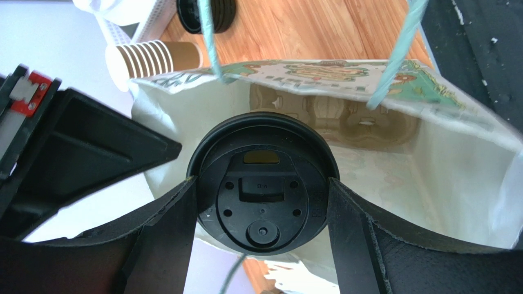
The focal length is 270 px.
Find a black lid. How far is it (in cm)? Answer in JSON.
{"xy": [264, 183], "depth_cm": 14.4}
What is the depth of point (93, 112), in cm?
14.9
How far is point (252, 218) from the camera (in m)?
0.147
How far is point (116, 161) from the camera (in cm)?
16.4
